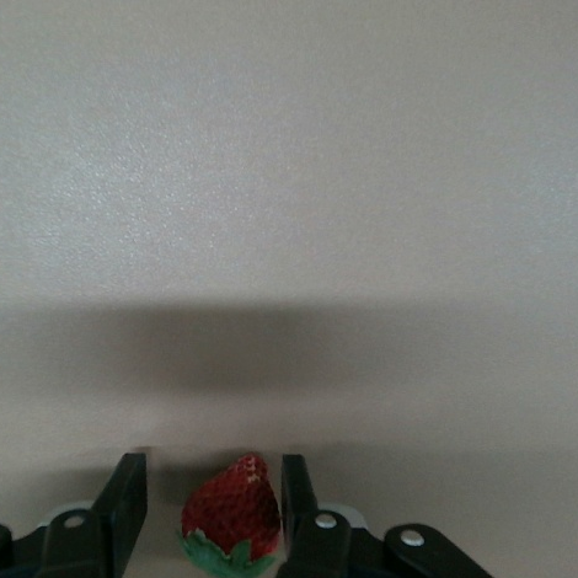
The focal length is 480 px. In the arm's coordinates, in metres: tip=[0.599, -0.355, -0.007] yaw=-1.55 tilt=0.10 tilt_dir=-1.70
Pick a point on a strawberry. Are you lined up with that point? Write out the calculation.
Strawberry: pixel (229, 538)
Going straight down, the gripper lands at: (212, 480)
Error right in the image ≈ 0.004 m
Error up in the image ≈ -0.004 m
Image right, in the arm's axes = (cos(yaw), sin(yaw)) = (cos(-1.55), sin(-1.55)) = (0.021, -1.000)
Image up, in the arm's axes = (-sin(yaw), cos(yaw)) = (1.000, 0.021)
Move = error right · image right + error up · image up = 0.004 · (0.021, -1.000) + (-0.004) · (1.000, 0.021) = (-0.004, -0.004) m
New position = tip + move = (0.599, -0.355) + (-0.004, -0.004) = (0.595, -0.359) m
Distance to move = √((-0.004)² + (-0.004)²) = 0.006 m
Lined up (within 0.02 m)? 0.006 < 0.02, so yes
